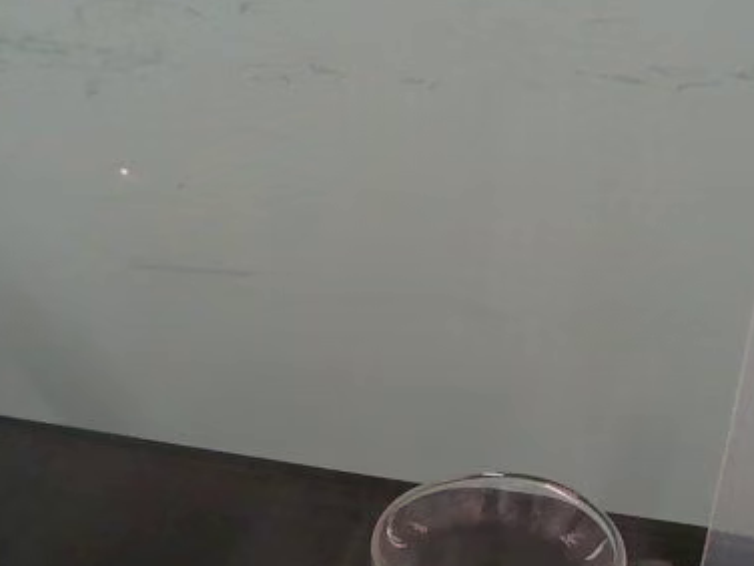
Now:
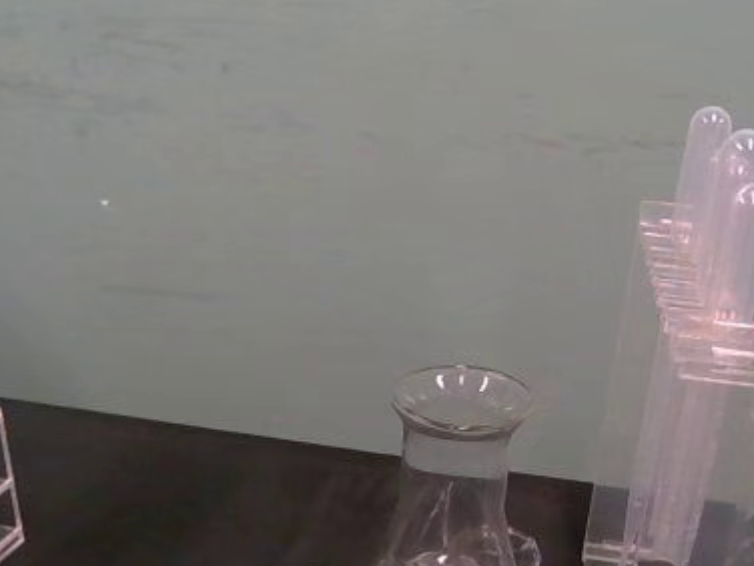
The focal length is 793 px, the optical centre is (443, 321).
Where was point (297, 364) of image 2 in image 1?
[346, 347]
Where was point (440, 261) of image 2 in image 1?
[504, 229]
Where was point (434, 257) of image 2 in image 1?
[497, 224]
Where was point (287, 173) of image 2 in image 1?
[323, 130]
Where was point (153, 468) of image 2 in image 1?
[148, 510]
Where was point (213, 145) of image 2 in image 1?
[237, 101]
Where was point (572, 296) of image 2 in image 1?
[664, 266]
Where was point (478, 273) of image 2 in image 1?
[549, 242]
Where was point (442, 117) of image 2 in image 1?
[501, 54]
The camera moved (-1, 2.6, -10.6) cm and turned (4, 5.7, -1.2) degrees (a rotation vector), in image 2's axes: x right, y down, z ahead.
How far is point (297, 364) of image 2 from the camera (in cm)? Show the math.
Match in image 1: (346, 347)
Lens distortion: small
Corrected for the turn = (346, 347) rotated by (-4, -5.7, 1.2) degrees = (263, 401)
Parallax in y = 401 − 364 = 37 px
Pixels from centre = 401 − 321 = 80 px
Depth = (focal length × move down − pixels from centre × move ahead) / parallax = (793 × 2.6 − 80 × (-10.6)) / 37 = (2061.8 − (-848)) / 37 = 2909.8 / 37 = 78.6 cm
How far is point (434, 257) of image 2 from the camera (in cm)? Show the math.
Match in image 1: (497, 224)
Lens distortion: small
Corrected for the turn = (497, 224) rotated by (-4, -5.7, 1.2) degrees = (419, 280)
Parallax in y = 280 − 257 = 23 px
Pixels from centre = 280 − 321 = -41 px
Depth = (focal length × move down − pixels from centre × move ahead) / parallax = (793 × 2.6 − (-41) × (-10.6)) / 23 = (2061.8 − 434.6) / 23 = 1627.2 / 23 = 70.7 cm
